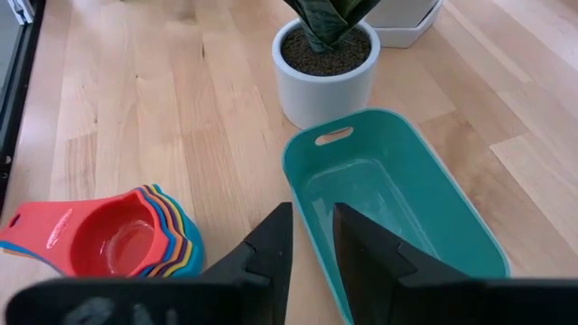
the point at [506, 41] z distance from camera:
13 inches
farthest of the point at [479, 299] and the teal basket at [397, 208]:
the teal basket at [397, 208]
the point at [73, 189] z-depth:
11 inches
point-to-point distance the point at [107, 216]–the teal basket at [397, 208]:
9 inches
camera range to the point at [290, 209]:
4 inches
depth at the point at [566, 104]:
11 inches
